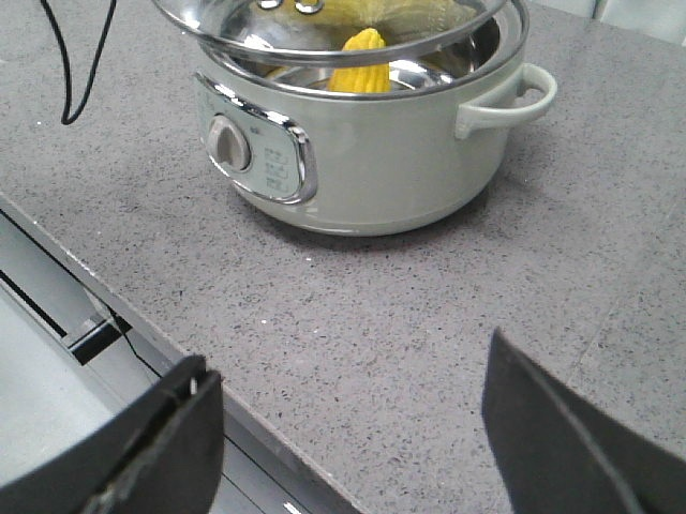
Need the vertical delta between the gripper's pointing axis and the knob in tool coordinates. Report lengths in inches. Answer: up: 0.4
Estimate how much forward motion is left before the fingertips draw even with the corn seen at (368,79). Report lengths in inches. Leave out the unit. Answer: 12.6
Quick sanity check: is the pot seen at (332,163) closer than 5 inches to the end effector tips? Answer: No
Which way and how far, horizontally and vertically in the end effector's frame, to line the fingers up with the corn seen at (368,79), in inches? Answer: right: 0.6, up: 1.9
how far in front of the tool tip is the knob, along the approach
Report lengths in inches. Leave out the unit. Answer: 10.1
